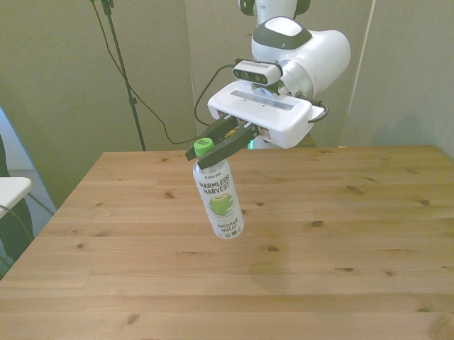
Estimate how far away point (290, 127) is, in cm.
37.0
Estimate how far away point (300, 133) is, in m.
0.385
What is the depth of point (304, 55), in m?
0.457
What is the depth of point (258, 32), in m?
0.492
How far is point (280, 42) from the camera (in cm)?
46.9
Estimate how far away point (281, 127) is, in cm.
37.5
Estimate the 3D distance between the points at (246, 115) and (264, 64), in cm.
14.6
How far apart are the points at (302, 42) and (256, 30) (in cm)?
8.9
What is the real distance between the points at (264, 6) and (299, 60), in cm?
27.0
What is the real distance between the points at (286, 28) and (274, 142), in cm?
21.9
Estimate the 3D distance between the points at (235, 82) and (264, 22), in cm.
12.0
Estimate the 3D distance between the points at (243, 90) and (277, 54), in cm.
8.3
